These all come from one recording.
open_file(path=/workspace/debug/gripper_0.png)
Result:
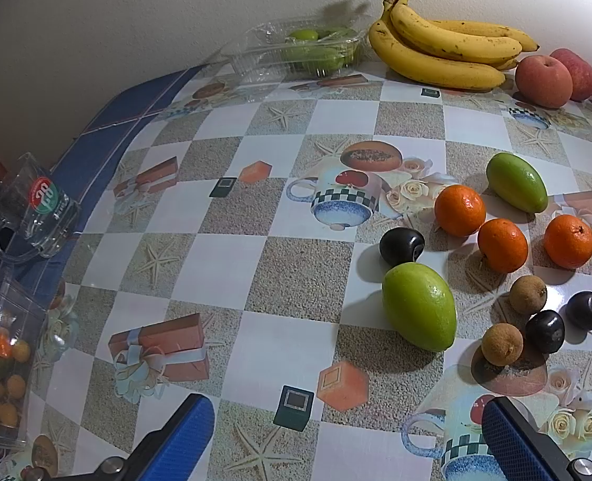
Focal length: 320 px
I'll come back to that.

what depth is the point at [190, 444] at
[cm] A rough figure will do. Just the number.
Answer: 8
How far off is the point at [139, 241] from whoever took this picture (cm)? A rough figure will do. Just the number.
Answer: 28
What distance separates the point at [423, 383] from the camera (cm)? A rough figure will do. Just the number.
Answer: 16
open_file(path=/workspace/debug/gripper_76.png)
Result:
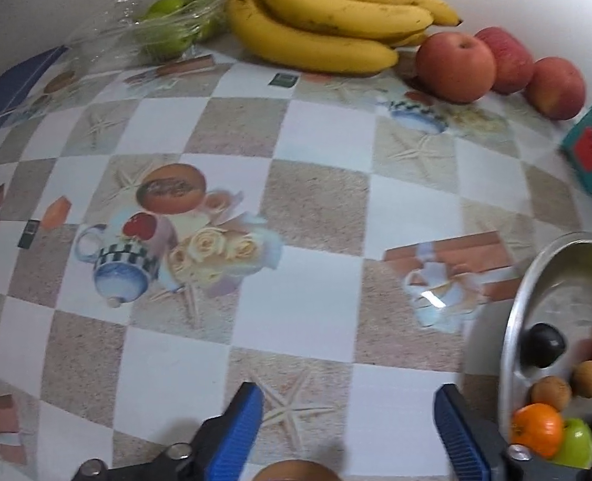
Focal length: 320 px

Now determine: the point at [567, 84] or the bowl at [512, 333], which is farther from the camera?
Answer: point at [567, 84]
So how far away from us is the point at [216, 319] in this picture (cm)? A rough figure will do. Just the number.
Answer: 17
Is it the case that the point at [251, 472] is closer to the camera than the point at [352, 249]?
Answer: Yes
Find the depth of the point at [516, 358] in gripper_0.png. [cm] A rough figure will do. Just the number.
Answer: 14
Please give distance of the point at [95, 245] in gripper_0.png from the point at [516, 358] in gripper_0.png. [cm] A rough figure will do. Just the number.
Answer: 38
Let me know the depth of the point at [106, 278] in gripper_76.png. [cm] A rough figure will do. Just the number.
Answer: 18
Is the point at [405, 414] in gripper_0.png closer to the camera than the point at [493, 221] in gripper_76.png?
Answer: Yes
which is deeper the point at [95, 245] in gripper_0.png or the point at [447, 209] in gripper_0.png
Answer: point at [95, 245] in gripper_0.png
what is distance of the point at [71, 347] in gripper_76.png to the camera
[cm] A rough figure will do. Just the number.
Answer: 16
